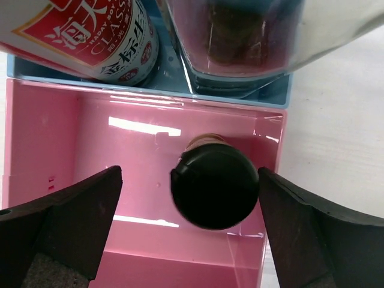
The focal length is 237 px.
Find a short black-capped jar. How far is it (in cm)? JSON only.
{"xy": [215, 187], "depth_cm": 10.7}
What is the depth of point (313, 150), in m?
0.214
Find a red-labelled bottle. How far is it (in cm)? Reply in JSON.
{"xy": [91, 36], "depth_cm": 9.4}
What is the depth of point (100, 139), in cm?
21.3
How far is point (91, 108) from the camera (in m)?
0.209
